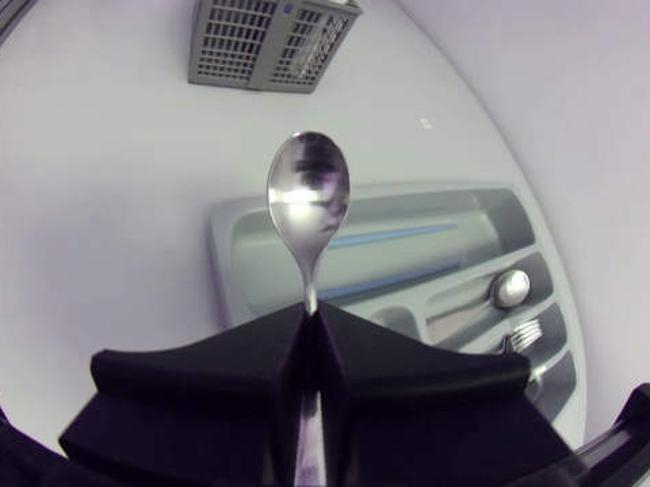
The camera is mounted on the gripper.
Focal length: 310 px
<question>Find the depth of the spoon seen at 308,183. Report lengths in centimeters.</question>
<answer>That's 11.5 centimeters.</answer>
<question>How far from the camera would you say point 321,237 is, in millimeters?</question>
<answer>Its depth is about 114 millimeters.</answer>
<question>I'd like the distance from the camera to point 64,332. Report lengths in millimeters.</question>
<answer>I'd estimate 138 millimeters.</answer>
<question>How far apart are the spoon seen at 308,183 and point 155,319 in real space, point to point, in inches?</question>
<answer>Somewhere around 5.4 inches.</answer>
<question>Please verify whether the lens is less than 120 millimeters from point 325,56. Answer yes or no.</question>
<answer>no</answer>
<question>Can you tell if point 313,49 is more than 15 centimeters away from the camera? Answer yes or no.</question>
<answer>yes</answer>
